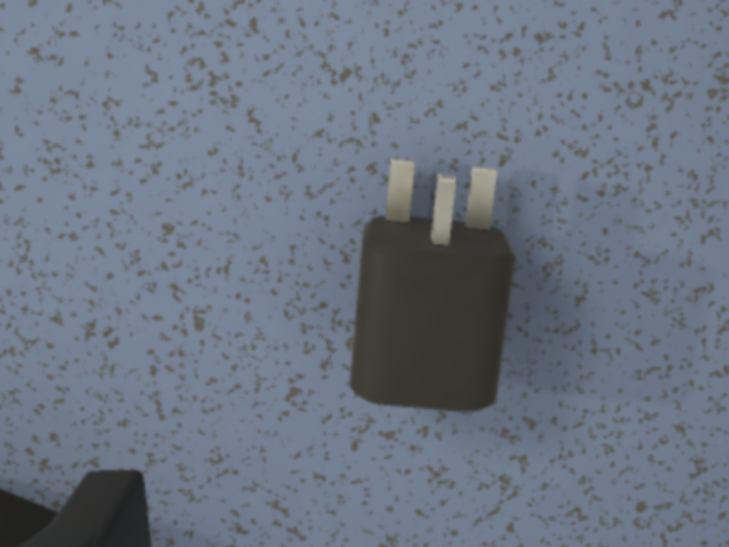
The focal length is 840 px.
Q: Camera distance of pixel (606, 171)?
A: 9.0 in
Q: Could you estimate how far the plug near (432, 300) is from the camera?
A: 8.1 in
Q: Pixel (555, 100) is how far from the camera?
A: 8.8 in
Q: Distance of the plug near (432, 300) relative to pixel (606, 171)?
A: 2.6 in
